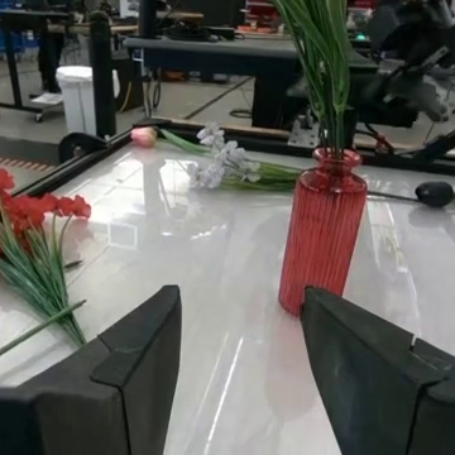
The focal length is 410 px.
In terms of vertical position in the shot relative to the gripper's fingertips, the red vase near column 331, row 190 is further up.
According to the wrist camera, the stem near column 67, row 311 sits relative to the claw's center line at 11.1 cm down.
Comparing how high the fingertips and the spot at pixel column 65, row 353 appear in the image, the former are higher.
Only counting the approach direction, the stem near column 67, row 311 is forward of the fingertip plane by 17.9 cm.
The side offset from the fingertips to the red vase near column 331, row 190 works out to 8.0 cm to the right.
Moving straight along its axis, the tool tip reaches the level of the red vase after 19.5 cm.
